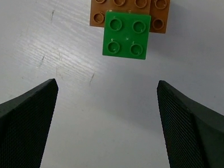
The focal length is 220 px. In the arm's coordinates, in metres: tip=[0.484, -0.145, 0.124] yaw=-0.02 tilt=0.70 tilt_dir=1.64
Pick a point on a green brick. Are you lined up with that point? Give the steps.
Green brick: pixel (126, 35)
Where the gripper would land if lowered vertically: (117, 55)
Error right in the picture ≈ 0.013 m
Error up in the picture ≈ 0.031 m
Picture right, in the arm's axes = (cos(yaw), sin(yaw)) = (cos(-0.02), sin(-0.02)) = (1.000, -0.020)
Picture up, in the arm's axes = (-sin(yaw), cos(yaw)) = (0.020, 1.000)
Move = error right × picture right + error up × picture up = 0.013 × (1.000, -0.020) + 0.031 × (0.020, 1.000) = (0.014, 0.031) m
New position = tip + move = (0.484, -0.145) + (0.014, 0.031) = (0.498, -0.114) m
Length of the move = √(0.014² + 0.031²) = 0.034 m
Lined up (within 0.02 m)? 0.034 ≥ 0.02, so no
